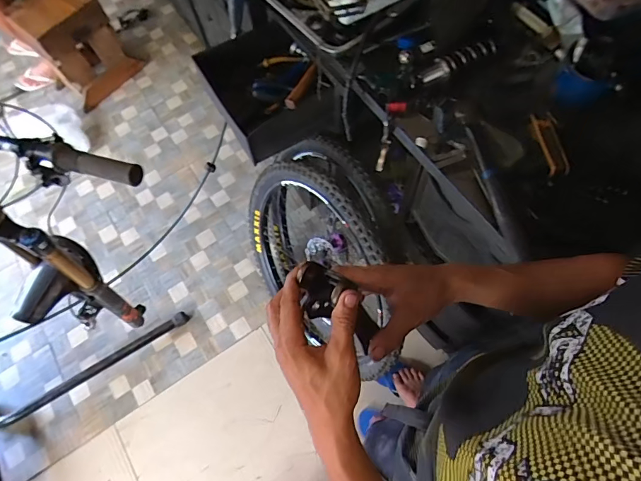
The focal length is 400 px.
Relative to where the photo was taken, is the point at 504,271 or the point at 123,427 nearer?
the point at 504,271

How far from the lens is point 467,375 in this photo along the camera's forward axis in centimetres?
45.5

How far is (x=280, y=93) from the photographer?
1.053 metres

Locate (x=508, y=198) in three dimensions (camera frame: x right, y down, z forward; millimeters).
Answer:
(307, -69, 654)

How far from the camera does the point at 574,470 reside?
207 mm

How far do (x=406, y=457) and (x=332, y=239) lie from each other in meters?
0.793

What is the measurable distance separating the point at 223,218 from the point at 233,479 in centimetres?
95.1

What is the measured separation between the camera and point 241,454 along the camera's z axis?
1.333 meters

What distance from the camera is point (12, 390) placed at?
147.4 cm

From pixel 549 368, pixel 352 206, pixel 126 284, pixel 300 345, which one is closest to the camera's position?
pixel 549 368

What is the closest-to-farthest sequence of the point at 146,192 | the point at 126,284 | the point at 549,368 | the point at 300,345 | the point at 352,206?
1. the point at 549,368
2. the point at 300,345
3. the point at 352,206
4. the point at 126,284
5. the point at 146,192

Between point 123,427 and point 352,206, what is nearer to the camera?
point 352,206

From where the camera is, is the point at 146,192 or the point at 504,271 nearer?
the point at 504,271

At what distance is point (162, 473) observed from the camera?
1.305 meters

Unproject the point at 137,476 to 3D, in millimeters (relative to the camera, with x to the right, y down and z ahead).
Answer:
(-607, 781, 1328)

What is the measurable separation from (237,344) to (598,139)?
48.23 inches

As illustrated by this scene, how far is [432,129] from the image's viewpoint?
75.8 centimetres

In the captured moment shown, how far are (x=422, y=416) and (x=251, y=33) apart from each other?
104.2 cm

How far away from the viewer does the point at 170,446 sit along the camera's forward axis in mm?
1339

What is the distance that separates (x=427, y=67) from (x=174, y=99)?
5.202 feet

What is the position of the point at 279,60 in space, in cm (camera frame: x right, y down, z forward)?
(-11.7, -51.4, 114.4)

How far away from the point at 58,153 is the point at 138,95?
1.613 meters

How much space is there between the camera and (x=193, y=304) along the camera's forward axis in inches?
60.32
